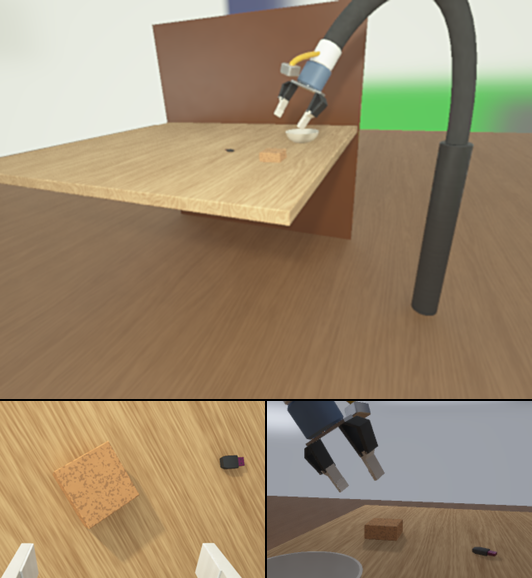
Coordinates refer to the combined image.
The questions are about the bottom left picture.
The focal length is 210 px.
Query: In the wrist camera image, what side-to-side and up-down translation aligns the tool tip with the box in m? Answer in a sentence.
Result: To face the box head-on, the hand should translate 0.015 m left and 0.007 m up.
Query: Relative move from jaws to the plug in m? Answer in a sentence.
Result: The hand-frame displacement from the fingertips to the plug is 0.160 m right, 0.004 m up and 0.169 m forward.
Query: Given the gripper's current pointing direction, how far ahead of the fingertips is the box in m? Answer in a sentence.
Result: The axial distance from the jaws to the box is 0.091 m.
